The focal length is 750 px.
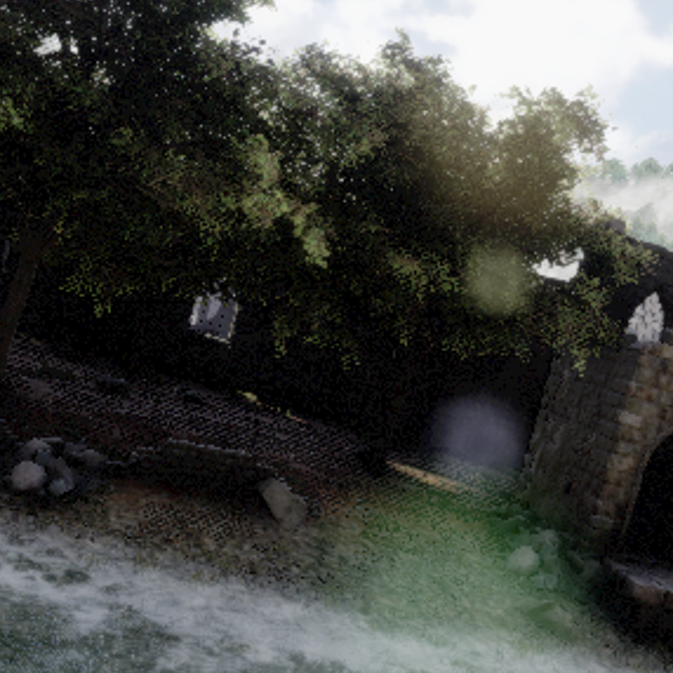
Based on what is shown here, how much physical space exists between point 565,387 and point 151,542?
14.0 metres

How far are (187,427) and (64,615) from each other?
337 inches

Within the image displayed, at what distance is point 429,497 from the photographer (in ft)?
68.8

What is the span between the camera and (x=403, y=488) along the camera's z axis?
2113 centimetres

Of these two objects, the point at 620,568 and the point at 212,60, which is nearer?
the point at 212,60

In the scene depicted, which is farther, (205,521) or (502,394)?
(502,394)

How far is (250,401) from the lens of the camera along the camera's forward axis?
29.8 meters

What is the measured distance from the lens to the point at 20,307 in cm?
1789

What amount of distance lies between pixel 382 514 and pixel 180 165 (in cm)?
956

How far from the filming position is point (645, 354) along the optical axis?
63.5ft

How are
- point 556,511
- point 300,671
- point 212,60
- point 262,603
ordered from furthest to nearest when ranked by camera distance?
point 556,511
point 212,60
point 262,603
point 300,671

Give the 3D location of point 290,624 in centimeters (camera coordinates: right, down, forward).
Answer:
(-70, 515, 1370)

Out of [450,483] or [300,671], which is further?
[450,483]

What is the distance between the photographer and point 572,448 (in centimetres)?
2188

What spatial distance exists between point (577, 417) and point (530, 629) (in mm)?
8000

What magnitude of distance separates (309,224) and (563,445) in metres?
11.2

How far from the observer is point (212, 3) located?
17385mm

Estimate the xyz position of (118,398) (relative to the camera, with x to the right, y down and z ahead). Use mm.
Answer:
(-5591, 1750, 21961)

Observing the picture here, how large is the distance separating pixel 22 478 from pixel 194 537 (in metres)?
3.22

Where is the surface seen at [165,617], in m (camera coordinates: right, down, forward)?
(-2.62, 4.61, 12.99)

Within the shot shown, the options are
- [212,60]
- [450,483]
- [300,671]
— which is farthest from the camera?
[450,483]

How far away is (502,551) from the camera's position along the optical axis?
19289mm

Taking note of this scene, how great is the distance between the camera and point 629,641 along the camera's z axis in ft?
55.3
